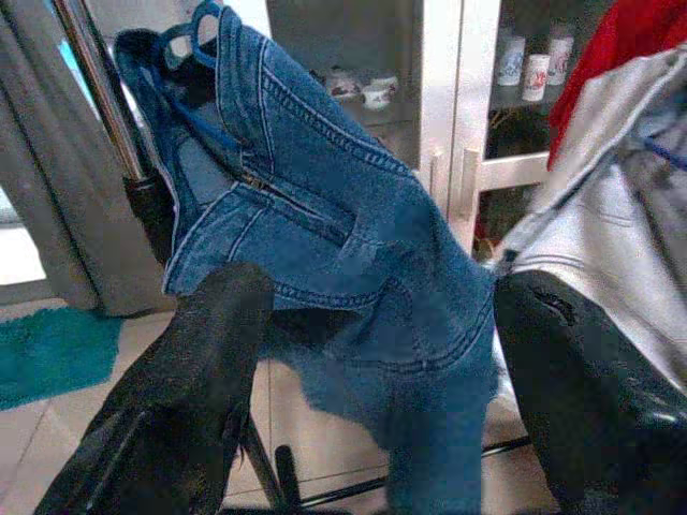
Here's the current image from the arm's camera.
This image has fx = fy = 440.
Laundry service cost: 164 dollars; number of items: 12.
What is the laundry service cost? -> The laundry service cost is 164 dollars.
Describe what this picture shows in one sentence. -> Two black gripper fingers are at a piece of blue denim clothing, with pale fabric to the right and a glass-fronted cabinet, a grey curtain and a teal mat behind.
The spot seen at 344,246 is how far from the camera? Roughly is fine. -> Roughly 265 millimetres.
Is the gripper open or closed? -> It looks open.
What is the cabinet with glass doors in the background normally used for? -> It is normally used for storing and displaying items.
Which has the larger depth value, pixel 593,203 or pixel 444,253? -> Pixel 593,203.
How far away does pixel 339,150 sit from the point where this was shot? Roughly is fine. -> Roughly 252 millimetres.
